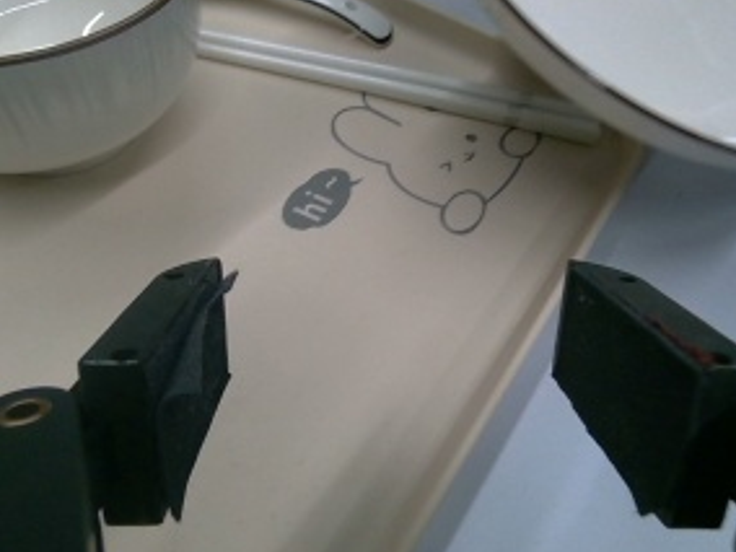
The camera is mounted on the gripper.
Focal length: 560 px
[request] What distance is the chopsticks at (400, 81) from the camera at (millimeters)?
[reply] ~230 mm
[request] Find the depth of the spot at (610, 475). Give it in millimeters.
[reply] ~155 mm
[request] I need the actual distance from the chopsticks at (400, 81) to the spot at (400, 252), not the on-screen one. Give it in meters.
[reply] ~0.084 m
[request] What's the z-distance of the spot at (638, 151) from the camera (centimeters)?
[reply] ~21.2 cm
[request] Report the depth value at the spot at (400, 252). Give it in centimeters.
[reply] ~18.6 cm
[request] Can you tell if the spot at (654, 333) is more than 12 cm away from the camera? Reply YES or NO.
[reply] NO
